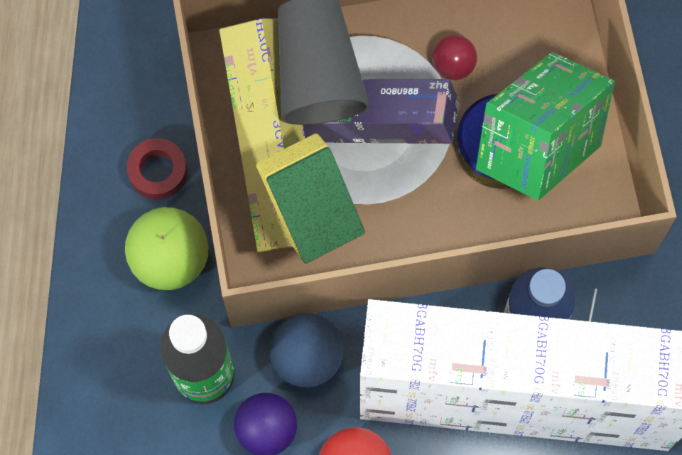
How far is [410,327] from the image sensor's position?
59.23 inches

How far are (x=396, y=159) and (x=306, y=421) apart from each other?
261 mm

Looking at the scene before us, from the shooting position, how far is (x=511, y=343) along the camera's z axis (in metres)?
1.500

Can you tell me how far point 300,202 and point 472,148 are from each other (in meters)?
0.209

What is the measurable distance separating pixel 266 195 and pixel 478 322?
0.259 metres

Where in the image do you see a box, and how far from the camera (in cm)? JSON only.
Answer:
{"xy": [522, 375], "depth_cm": 149.3}

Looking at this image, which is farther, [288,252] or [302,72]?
[288,252]

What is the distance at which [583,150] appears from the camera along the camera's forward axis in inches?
65.44

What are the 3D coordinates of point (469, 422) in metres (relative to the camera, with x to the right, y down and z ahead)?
(0.114, 0.173, 1.643)

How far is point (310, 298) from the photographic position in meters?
1.657

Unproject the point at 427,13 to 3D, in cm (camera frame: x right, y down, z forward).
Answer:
(8.3, -20.7, 179.1)

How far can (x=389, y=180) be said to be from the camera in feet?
5.684

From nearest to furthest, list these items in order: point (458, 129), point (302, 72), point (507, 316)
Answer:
point (507, 316)
point (302, 72)
point (458, 129)

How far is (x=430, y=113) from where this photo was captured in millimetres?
1653

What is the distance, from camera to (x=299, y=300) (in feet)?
5.429

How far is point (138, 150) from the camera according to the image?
173.8 cm

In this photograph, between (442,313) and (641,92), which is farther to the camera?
(641,92)

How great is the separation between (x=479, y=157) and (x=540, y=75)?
0.091 m

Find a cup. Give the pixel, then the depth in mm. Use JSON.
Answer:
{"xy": [317, 64], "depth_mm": 1609}
